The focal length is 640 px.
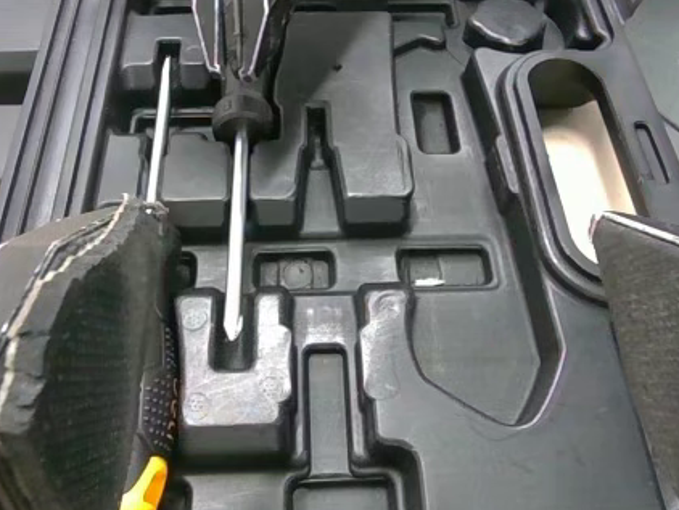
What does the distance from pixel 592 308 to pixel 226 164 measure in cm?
10.9

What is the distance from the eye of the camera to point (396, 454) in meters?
0.15

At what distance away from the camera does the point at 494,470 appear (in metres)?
0.14

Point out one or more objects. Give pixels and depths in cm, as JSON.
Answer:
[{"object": "screwdriver", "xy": [237, 230], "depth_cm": 16.9}]

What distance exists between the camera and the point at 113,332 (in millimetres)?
75

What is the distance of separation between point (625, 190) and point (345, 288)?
0.09 m

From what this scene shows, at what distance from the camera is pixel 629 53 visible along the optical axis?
214 mm

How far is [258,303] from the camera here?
6.38 inches

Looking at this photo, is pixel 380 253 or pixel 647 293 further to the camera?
pixel 380 253

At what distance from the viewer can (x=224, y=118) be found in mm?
176

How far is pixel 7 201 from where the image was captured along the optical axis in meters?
0.17

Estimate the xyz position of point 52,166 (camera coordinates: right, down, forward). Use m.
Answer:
(-0.081, -0.025, 0.177)

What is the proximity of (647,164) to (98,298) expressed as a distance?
171 millimetres

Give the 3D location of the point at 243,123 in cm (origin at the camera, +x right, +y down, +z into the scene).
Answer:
(-2.7, -3.7, 17.8)

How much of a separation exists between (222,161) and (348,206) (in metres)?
0.04

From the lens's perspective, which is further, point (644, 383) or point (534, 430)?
point (534, 430)

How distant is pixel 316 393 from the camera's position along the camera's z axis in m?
0.16

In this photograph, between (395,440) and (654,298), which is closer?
(654,298)
